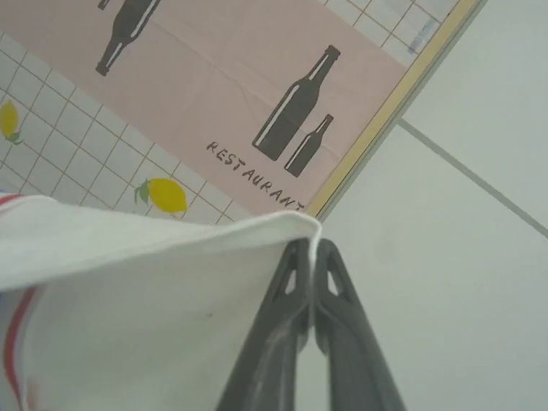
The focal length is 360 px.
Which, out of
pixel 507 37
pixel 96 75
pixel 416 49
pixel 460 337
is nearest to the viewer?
pixel 416 49

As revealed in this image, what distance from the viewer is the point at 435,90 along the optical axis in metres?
0.67

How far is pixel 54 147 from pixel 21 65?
0.446 ft

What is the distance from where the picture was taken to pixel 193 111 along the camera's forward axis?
21.62 inches

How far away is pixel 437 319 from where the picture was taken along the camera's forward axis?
718mm

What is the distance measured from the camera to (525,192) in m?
0.67

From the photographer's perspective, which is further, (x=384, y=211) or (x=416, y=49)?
(x=384, y=211)

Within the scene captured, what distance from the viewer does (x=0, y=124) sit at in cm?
59.6

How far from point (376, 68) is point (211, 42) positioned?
0.800 feet

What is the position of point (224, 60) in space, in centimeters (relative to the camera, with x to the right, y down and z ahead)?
(-7.2, -21.3, 53.3)

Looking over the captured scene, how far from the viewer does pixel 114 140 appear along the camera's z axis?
572 millimetres

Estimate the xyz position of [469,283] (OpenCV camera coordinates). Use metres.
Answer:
(0.404, 0.160, 0.701)

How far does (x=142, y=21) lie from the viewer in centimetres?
54.3

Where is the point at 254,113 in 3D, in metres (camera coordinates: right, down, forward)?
(-0.029, -0.138, 0.537)

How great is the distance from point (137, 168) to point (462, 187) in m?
0.60

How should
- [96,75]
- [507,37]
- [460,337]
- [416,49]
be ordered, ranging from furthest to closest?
1. [460,337]
2. [507,37]
3. [96,75]
4. [416,49]

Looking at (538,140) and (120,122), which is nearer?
(120,122)

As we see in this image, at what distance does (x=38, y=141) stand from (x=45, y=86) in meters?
0.09

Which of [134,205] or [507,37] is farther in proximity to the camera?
[507,37]

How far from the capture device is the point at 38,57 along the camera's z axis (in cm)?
57.3

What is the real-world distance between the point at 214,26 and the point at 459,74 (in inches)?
18.24

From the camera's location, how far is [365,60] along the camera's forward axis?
505mm

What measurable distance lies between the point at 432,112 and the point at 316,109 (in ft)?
0.96
